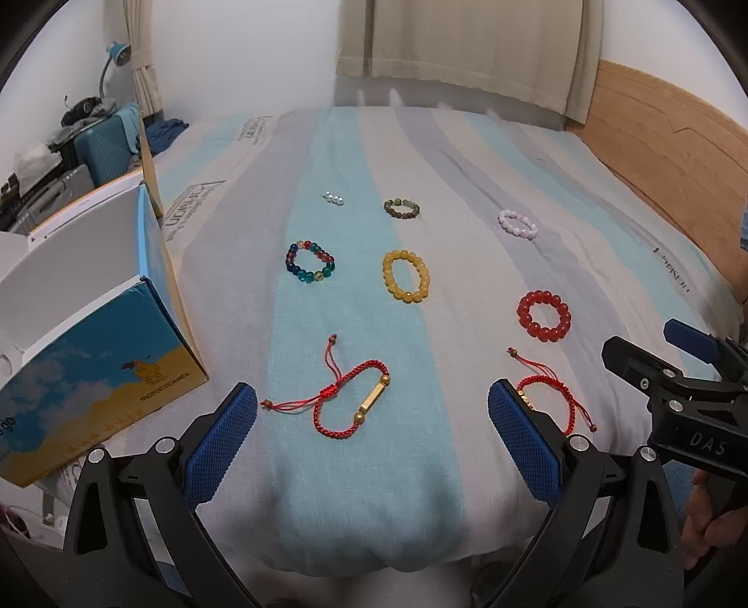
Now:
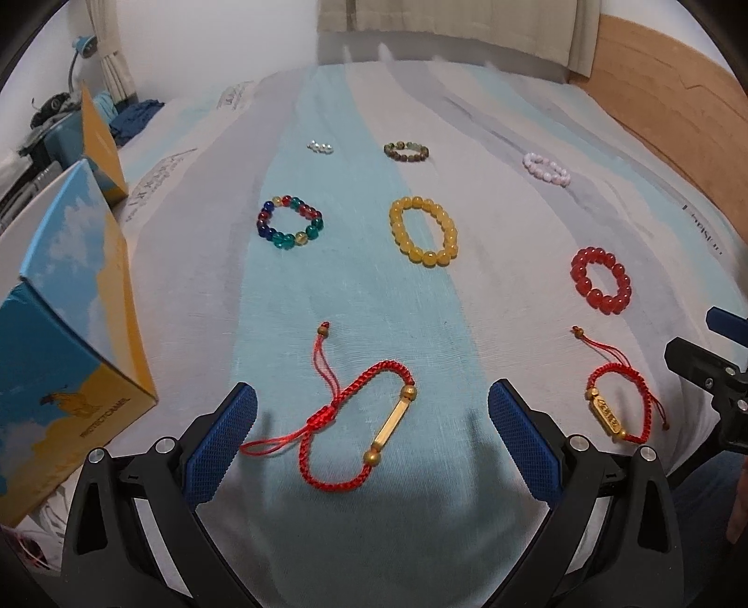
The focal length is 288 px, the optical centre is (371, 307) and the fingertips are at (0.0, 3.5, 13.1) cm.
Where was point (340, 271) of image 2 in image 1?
[344, 301]
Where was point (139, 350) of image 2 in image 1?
[194, 343]
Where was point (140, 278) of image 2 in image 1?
[189, 291]
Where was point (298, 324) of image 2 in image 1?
[314, 335]
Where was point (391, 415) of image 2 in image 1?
[372, 391]
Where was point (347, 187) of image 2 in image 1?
[353, 238]
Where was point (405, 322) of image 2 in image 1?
[385, 338]
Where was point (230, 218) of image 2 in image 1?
[263, 254]
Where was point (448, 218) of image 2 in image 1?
[425, 268]
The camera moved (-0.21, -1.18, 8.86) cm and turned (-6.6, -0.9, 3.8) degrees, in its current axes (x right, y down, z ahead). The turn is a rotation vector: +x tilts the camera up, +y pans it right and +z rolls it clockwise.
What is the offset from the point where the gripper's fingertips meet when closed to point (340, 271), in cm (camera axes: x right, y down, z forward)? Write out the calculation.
Match in image 1: (344, 301)
Lens distortion: small
With the camera's turn undone = (344, 301) rotated by (6.6, 0.9, -3.8) degrees = (347, 269)
Disparity in x = 347 - 340 = 7 px, too small to triangulate
Depth by eye ≈ 19.4 cm
Right of the camera = (x - centre x) × depth / focal length = (340 - 371) × 19.4 / 288 = -2.1 cm
Down from the camera = (y - centre y) × depth / focal length = (271 - 307) × 19.4 / 288 = -2.4 cm
From the fingertips = (right, down, depth) - fingertips = (-2.1, -2.4, 19.4) - (0.0, 3.5, 13.1) = (-2.1, -5.9, 6.3) cm
Would the fingertips close on that exact spot? no
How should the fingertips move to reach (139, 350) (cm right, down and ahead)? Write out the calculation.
Match in image 1: (194, 343)
Lens distortion: too large to triangulate
Depth by eye ≈ 14.8 cm
Right of the camera ≈ -15.9 cm
Down from the camera ≈ 2.9 cm
From the fingertips = (right, down, depth) - fingertips = (-15.9, 2.9, 14.8) - (0.0, 3.5, 13.1) = (-15.9, -0.6, 1.7) cm
Would the fingertips close on that exact spot? no
